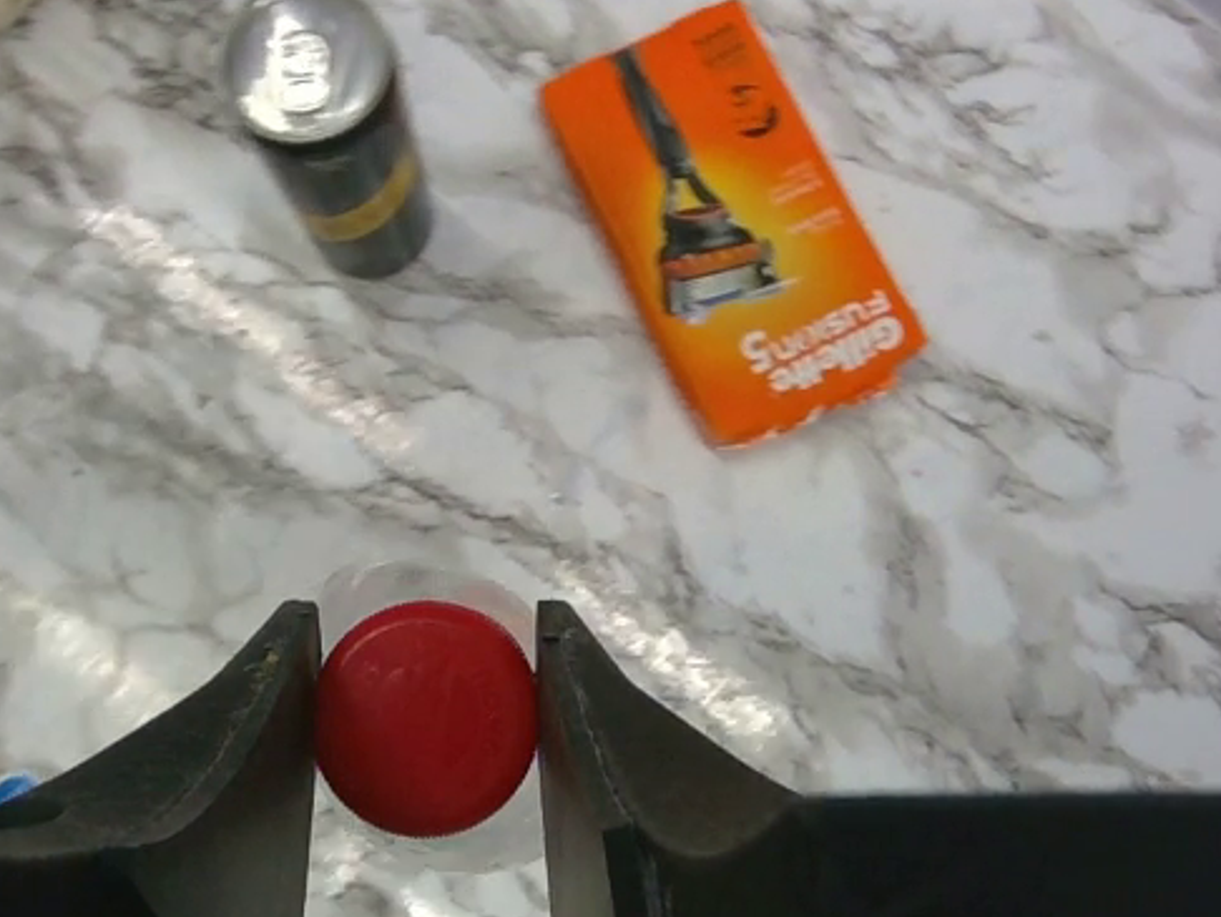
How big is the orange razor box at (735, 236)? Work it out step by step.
True size ≈ 17.9 cm
Edge pixels: (635, 47), (827, 409)
Apparent size = √((827 − 635)² + (409 − 47)²) = 410 px
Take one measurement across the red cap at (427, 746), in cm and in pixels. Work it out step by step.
True size ≈ 3.0 cm
Edge pixels: (427, 601), (427, 835)
Apparent size = 835 − 601 = 234 px
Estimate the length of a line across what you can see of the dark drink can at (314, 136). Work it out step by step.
True size ≈ 4.7 cm
Edge pixels: (270, 163), (397, 87)
Apparent size = √((397 − 270)² + (163 − 87)²) = 148 px
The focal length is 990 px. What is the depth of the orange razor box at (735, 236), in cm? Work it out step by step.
Depth = focal length × true size ÷ apparent size = 990 × 17.9 ÷ 410 = 43.2 cm
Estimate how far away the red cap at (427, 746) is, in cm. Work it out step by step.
Depth = focal length × true size ÷ apparent size = 990 × 3.0 ÷ 234 = 12.7 cm
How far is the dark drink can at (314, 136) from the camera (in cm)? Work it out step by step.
Depth = focal length × true size ÷ apparent size = 990 × 4.7 ÷ 148 = 31.4 cm
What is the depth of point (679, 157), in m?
0.43
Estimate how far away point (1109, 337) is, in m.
0.44
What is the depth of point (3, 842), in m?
0.07
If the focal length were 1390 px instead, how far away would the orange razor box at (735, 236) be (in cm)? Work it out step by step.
Depth = focal length × true size ÷ apparent size = 1390 × 17.9 ÷ 410 = 60.7 cm
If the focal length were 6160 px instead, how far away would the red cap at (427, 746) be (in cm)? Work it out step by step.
Depth = focal length × true size ÷ apparent size = 6160 × 3.0 ÷ 234 = 79.0 cm
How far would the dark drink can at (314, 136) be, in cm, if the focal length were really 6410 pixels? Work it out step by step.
Depth = focal length × true size ÷ apparent size = 6410 × 4.7 ÷ 148 = 203.6 cm
